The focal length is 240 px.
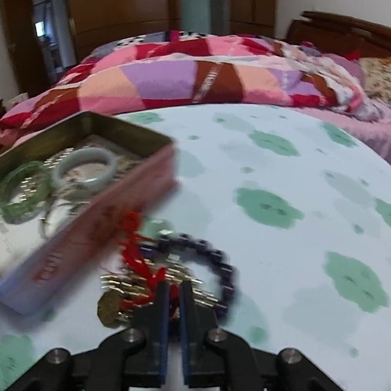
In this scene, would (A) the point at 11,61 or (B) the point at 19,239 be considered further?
(A) the point at 11,61

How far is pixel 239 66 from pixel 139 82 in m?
0.397

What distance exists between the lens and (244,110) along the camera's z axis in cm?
37.7

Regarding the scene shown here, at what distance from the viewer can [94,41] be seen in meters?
2.470

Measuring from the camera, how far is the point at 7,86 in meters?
2.149

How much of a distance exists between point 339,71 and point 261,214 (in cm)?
122.5

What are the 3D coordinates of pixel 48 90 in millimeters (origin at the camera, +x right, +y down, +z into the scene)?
(-600, -473, 814)

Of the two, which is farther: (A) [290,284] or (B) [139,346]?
(A) [290,284]

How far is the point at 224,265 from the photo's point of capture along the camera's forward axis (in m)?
0.164

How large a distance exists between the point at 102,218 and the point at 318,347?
18.1 cm

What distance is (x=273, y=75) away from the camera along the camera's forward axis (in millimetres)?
863

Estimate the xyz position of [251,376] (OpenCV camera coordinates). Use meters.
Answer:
(0.018, 0.050, 0.053)

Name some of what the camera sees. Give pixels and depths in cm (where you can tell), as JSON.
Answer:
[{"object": "dark purple bead bracelet", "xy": [227, 270]}, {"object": "tablecloth", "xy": [296, 234], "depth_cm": 19.6}, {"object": "tin", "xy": [116, 211], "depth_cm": 18.0}]

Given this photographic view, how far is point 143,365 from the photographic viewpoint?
2.36 inches

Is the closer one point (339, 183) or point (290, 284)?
point (290, 284)

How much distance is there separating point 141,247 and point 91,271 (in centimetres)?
4.5

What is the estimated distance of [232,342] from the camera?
0.069 meters

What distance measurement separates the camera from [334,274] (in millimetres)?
164
